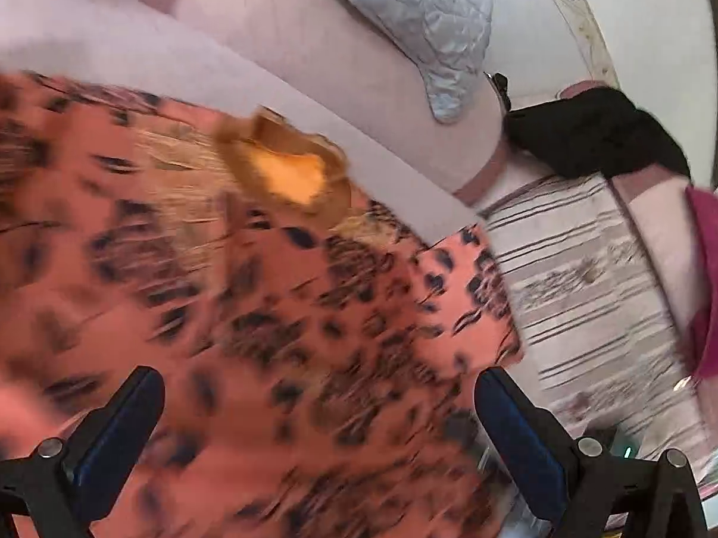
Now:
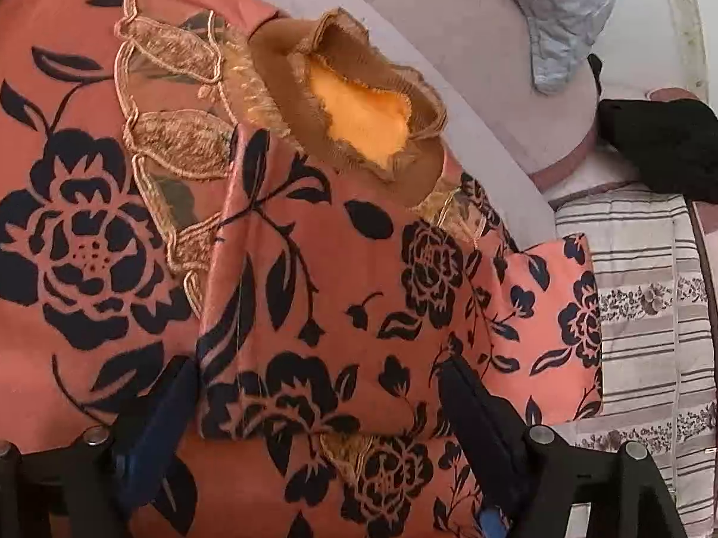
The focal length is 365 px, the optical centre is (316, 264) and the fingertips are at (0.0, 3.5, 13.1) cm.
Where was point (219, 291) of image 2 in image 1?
[216, 278]
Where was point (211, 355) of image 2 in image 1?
[214, 312]
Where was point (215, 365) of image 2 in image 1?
[218, 317]
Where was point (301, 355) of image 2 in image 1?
[265, 312]
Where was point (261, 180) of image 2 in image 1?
[230, 220]
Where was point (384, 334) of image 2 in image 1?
[318, 305]
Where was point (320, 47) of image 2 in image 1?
[254, 135]
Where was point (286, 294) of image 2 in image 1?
[253, 280]
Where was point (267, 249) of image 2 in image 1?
[239, 257]
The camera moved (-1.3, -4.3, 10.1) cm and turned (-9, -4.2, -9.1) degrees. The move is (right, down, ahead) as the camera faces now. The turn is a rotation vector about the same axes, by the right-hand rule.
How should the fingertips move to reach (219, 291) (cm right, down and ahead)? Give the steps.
In image 1: (216, 278)
Lens distortion: small
Without the rotation = (216, 278) rotated by (9, 4.2, 9.1) degrees = (247, 207)
Shift in y = 207 - 291 = -84 px
Pixels from centre = 207 - 264 = -57 px
Depth = (focal length × move down - pixels from centre × move ahead) / shift = (365 × (-4.3) - (-57) × 10.1) / (-84) = (-1569.5 - (-575.7)) / (-84) = -993.8 / (-84) = 11.8 cm
Right of the camera = (x - centre x) × depth / focal length = (219 - 316) × 11.8 / 365 = -3.1 cm
Down from the camera = (y - centre y) × depth / focal length = (291 - 264) × 11.8 / 365 = 0.9 cm
From the fingertips = (right, down, depth) - fingertips = (-3.1, 0.9, 11.8) - (0.0, 3.5, 13.1) = (-3.1, -2.6, -1.3) cm
Between the fingers? no
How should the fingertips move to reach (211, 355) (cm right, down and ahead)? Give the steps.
In image 1: (214, 312)
Lens distortion: small
Without the rotation = (214, 312) rotated by (9, 4.2, 9.1) degrees = (241, 240)
Shift in y = 240 - 355 = -115 px
Pixels from centre = 240 - 264 = -24 px
Depth = (focal length × move down - pixels from centre × move ahead) / shift = (365 × (-4.3) - (-24) × 10.1) / (-115) = (-1569.5 - (-242.4)) / (-115) = -1327.1 / (-115) = 11.5 cm
Right of the camera ≈ -3.5 cm
Down from the camera ≈ 3.1 cm
From the fingertips = (right, down, depth) - fingertips = (-3.5, 3.1, 11.5) - (0.0, 3.5, 13.1) = (-3.5, -0.4, -1.6) cm
Between the fingers? maybe
